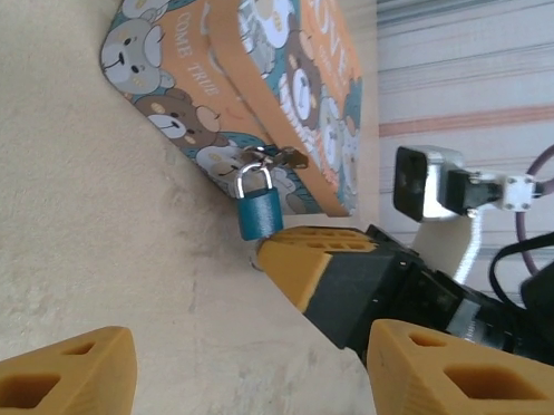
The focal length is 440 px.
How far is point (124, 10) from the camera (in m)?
0.20
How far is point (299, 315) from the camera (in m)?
0.40
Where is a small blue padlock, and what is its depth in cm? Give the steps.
Location: (260, 205)
Edges: (252, 163), (263, 237)
Apparent span = √((263 − 252)² + (237 − 163)²) = 75 px
Physical span ≈ 4.0 cm
Depth = focal length × physical span ÷ apparent span = 440 × 4.0 ÷ 75 = 23.5 cm
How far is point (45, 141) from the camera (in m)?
0.17
